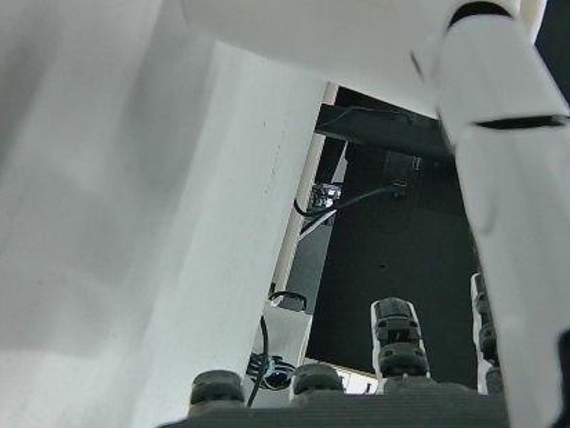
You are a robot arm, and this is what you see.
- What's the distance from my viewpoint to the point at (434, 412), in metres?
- 0.109 metres
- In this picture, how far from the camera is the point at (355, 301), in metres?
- 0.759 metres
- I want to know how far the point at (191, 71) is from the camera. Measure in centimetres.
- 25.8 centimetres
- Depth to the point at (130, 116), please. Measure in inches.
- 8.5 inches
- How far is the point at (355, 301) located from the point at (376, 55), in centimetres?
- 56.5 centimetres
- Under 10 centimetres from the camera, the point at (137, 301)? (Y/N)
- N
